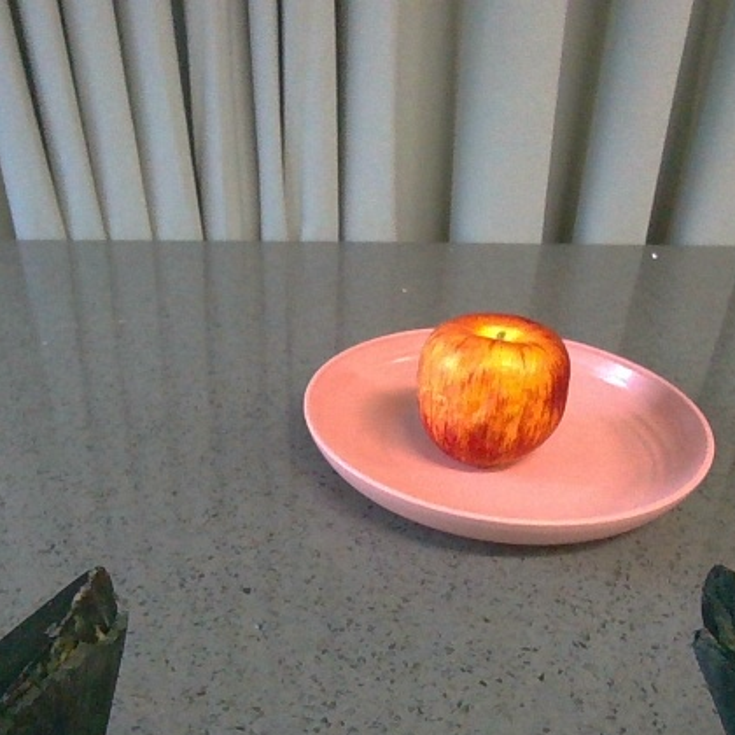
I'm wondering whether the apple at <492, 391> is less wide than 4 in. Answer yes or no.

yes

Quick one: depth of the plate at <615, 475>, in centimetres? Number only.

32.6

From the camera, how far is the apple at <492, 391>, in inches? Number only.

11.6

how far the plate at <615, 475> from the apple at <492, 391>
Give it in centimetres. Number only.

8.1

